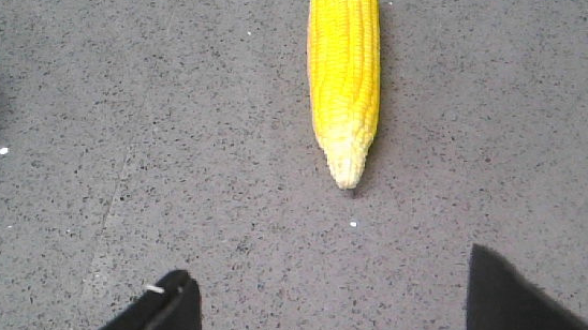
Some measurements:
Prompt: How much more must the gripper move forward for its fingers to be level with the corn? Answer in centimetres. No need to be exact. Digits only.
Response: 25

